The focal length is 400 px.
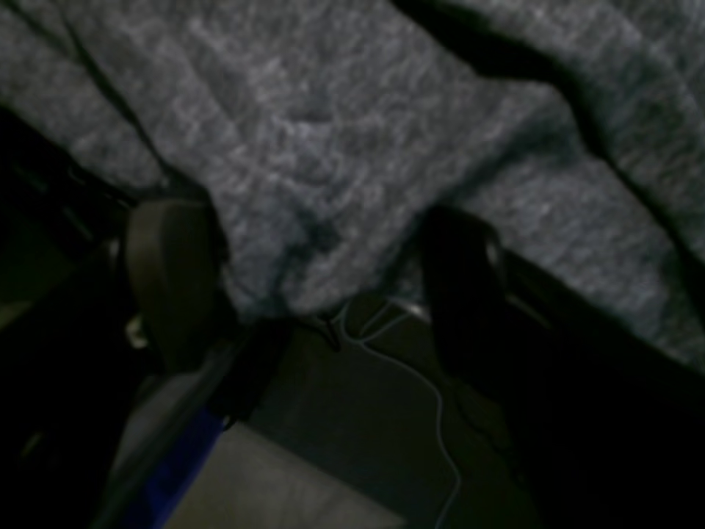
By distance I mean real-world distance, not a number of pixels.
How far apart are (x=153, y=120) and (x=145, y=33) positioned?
0.081 ft

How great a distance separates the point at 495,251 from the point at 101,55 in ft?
0.380

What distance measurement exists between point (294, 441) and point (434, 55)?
41.16 inches

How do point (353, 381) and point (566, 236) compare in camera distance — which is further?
point (353, 381)

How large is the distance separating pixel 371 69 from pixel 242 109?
0.132 feet

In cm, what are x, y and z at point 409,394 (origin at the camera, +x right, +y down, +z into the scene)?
(13.9, 32.3, 101.7)

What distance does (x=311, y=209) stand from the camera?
0.101 metres

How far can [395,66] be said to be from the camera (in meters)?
0.120

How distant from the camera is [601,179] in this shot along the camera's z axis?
113 mm

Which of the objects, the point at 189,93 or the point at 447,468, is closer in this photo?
the point at 189,93

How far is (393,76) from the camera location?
120 mm

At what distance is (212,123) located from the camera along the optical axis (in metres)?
0.109

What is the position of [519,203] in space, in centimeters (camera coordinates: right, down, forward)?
(4.2, -1.5, 10.5)

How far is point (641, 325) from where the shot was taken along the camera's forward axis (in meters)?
0.107

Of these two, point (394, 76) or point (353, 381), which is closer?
point (394, 76)

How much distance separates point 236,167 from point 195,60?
38mm

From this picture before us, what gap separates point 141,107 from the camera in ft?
0.357

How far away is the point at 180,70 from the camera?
0.110 metres

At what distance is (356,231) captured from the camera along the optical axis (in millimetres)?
102

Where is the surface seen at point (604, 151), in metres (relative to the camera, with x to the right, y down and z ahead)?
(0.068, -0.031, 0.115)

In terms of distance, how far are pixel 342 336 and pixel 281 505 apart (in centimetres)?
47.2
